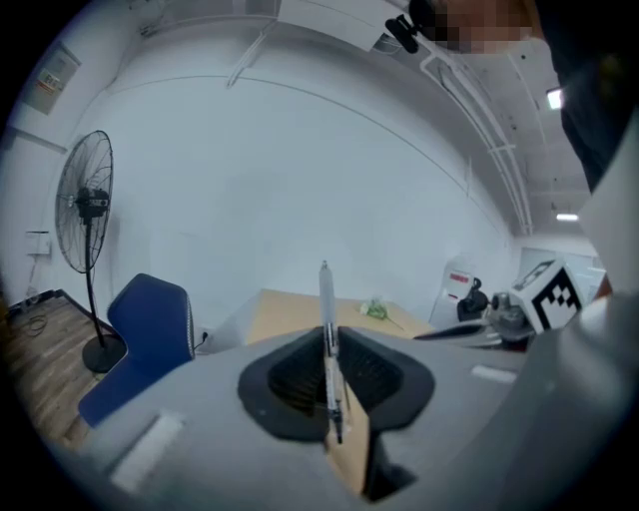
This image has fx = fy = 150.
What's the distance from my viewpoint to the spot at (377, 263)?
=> It's 107.8 centimeters away.
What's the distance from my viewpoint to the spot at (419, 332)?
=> It's 67.2 centimeters away.
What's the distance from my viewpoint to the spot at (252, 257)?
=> It's 81.4 centimeters away.
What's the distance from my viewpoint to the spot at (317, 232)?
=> It's 91.4 centimeters away.
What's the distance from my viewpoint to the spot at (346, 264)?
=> It's 100.0 centimeters away.
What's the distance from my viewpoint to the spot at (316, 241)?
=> It's 91.9 centimeters away.
